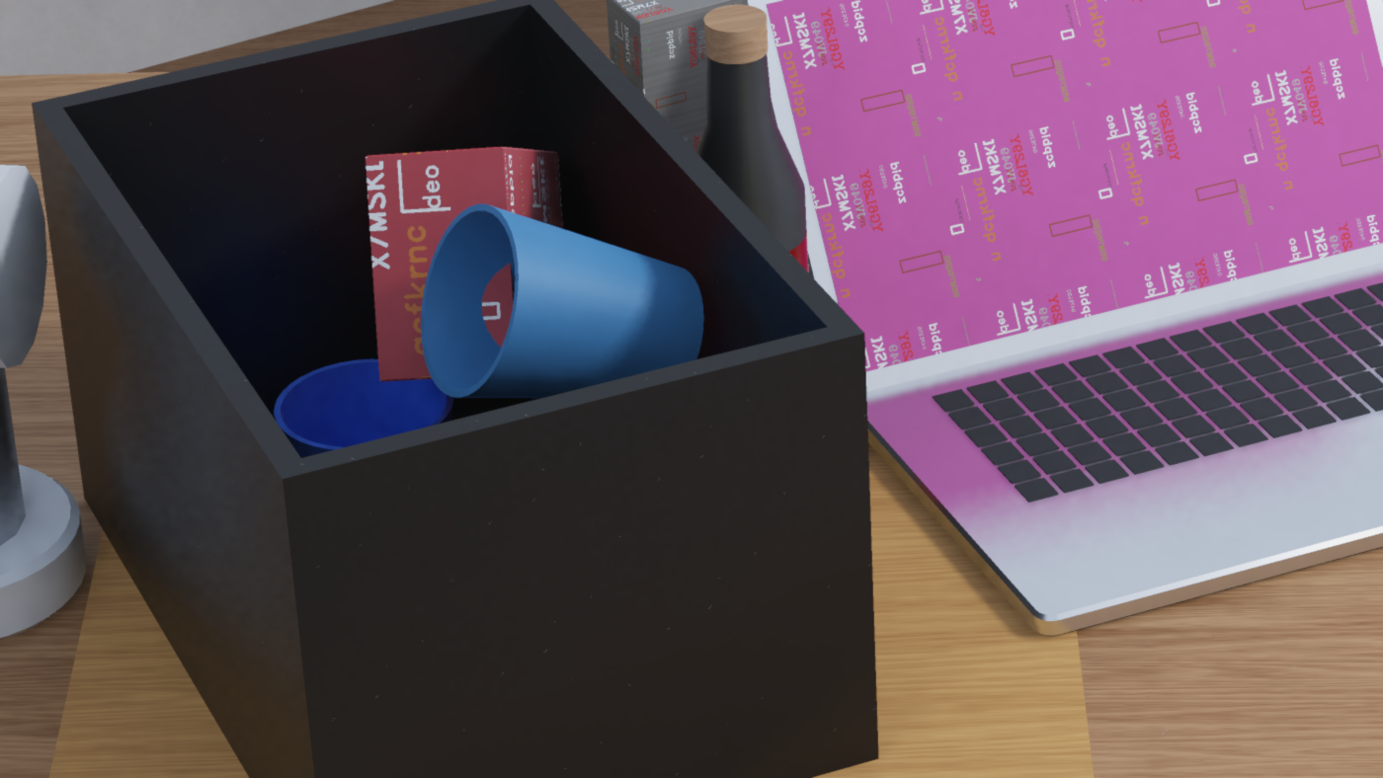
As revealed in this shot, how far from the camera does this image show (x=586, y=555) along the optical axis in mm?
1972

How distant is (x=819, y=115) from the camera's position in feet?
7.684

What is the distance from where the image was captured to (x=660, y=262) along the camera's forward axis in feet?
6.904

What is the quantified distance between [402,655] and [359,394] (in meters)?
0.315

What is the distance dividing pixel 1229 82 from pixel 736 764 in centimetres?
54.6

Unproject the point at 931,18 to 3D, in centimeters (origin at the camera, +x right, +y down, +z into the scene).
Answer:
(12.1, -18.8, 236.3)

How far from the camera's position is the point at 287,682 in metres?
1.976

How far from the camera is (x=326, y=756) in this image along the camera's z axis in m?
1.968

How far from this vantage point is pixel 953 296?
7.738ft

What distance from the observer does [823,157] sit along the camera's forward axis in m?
2.342

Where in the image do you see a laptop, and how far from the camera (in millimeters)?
[1105, 277], 2384 millimeters

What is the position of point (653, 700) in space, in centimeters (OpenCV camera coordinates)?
(-1.6, 13.5, 202.2)

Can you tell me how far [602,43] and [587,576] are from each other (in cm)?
275.2

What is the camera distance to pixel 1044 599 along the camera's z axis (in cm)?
217.0

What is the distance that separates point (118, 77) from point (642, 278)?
72.4 centimetres

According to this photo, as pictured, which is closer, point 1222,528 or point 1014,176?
point 1222,528

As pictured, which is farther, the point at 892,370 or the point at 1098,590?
the point at 892,370

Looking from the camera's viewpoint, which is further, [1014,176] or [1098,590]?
[1014,176]
